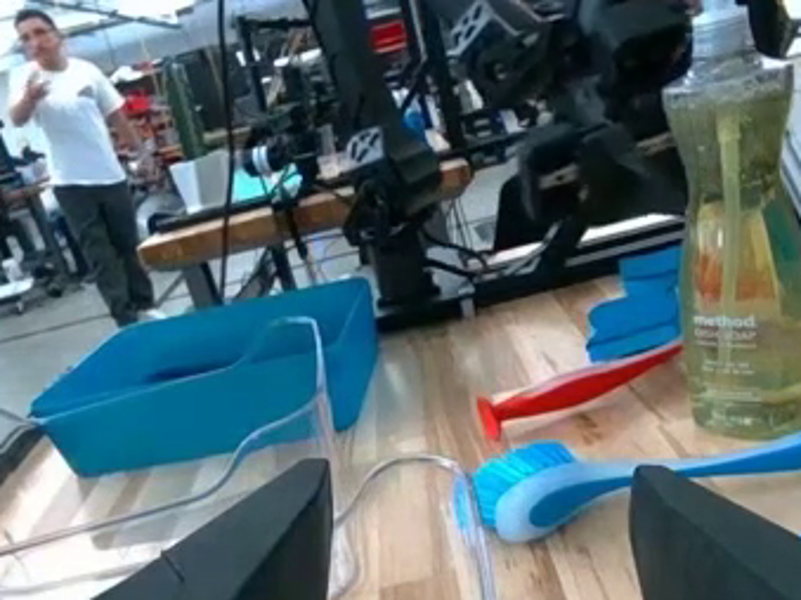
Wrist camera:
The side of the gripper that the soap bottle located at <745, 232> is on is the right.
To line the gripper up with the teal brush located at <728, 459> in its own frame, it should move 5.7 inches right and 4.8 inches down.
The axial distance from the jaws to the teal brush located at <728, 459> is 10.3 inches.
